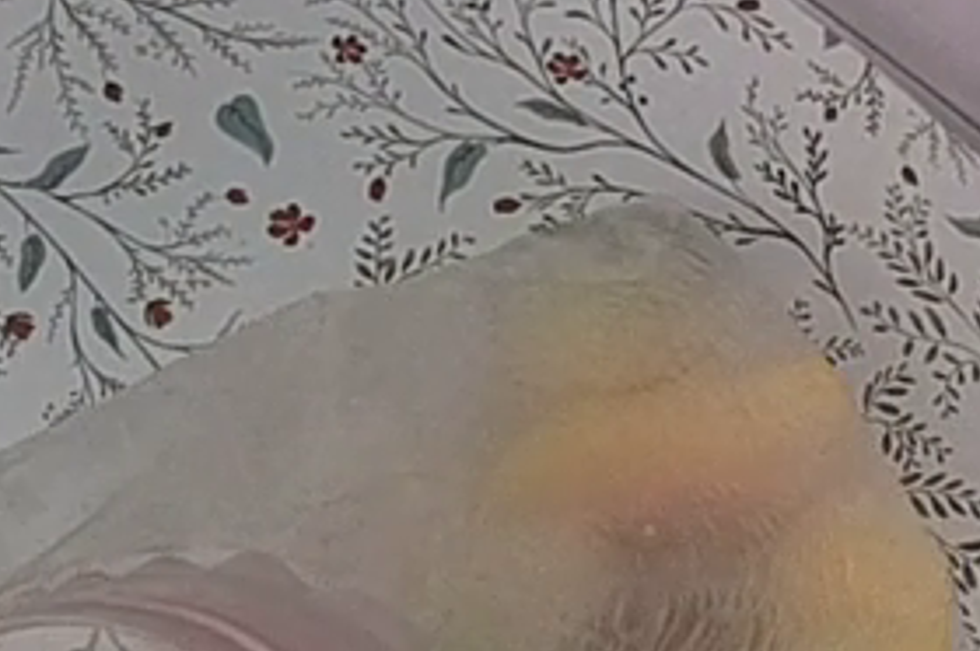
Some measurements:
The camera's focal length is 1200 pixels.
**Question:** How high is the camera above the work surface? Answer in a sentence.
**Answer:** The lens's height over the work surface is 16.4 inches.

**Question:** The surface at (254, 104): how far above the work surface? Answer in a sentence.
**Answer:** Relative to the work surface, the height of the surface at (254, 104) is 0.0 inches.

